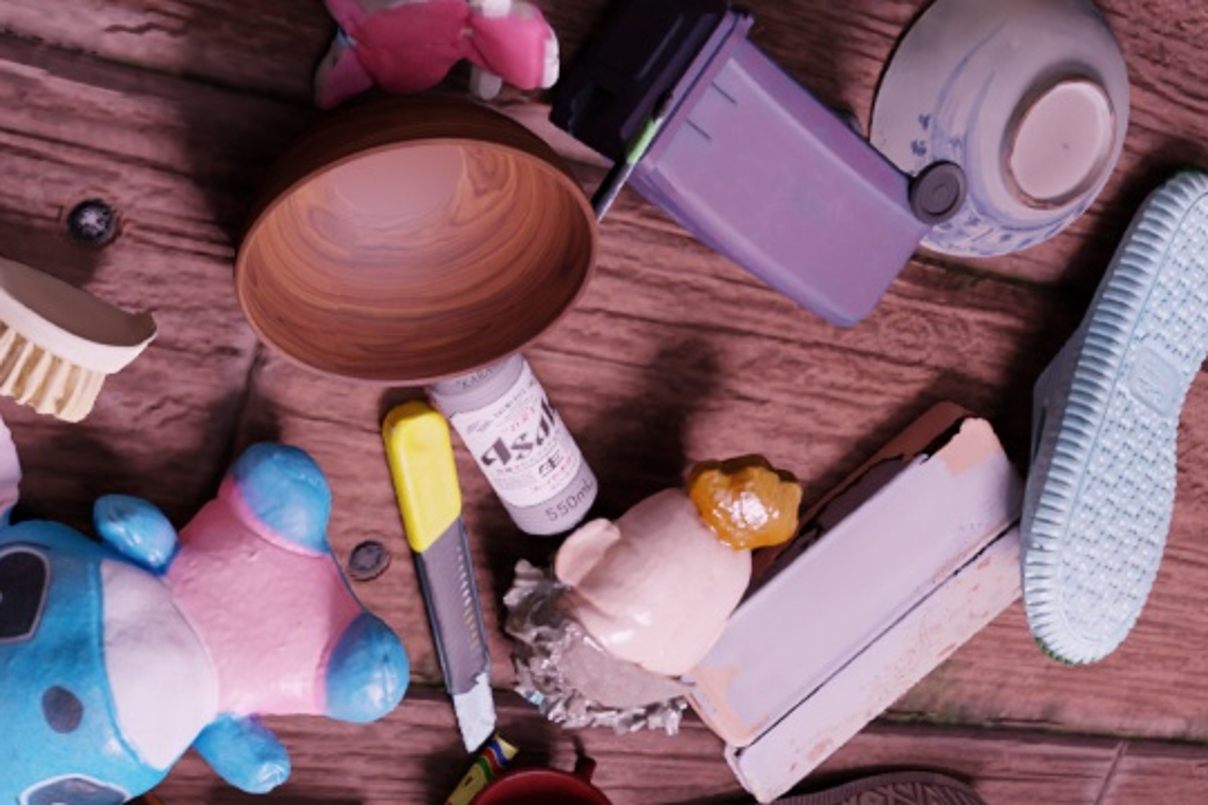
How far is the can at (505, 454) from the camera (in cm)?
94.1
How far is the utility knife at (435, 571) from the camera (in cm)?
97.9
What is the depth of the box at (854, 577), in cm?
111.5
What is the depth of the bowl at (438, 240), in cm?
84.1
